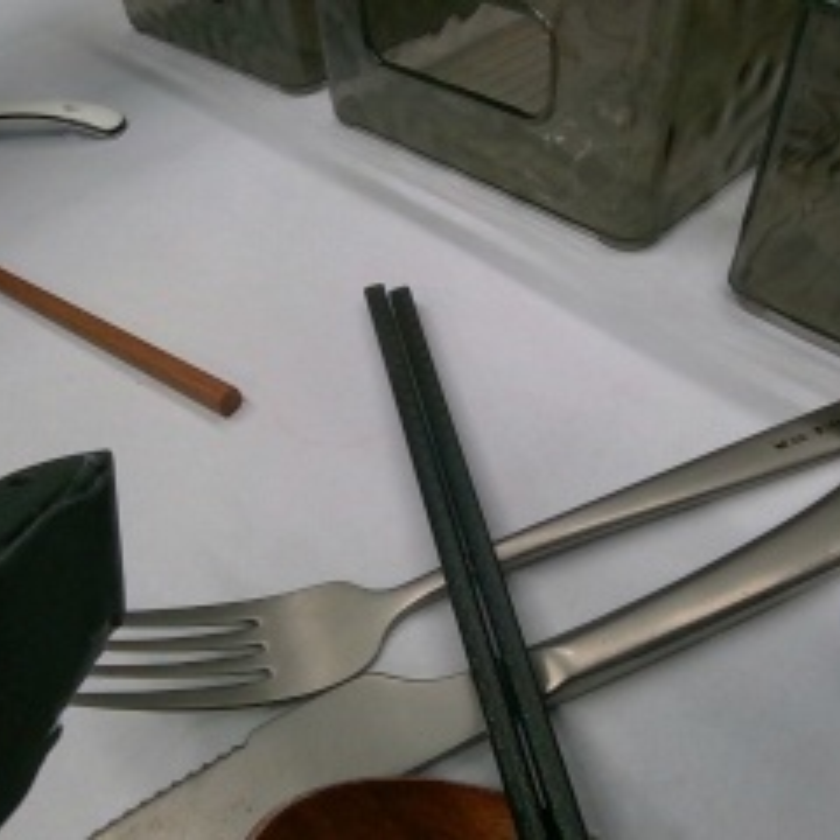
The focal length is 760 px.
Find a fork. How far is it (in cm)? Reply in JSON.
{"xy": [274, 649], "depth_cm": 15.2}
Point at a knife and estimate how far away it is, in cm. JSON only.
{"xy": [376, 726], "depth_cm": 13.9}
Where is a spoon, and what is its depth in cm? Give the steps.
Position in the image: (439, 799)
Edge pixels: (285, 808), (505, 808)
Size in pixels = 505 - 285 = 220 px
Actual size ≈ 3.5 cm
Distance = focal length * actual size / size in pixels = 760 * 3.5 / 220 = 12.1 cm
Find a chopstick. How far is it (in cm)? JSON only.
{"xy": [211, 393], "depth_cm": 19.9}
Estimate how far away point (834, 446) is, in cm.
16.9
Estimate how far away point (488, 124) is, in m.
0.24
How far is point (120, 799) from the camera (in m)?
0.14
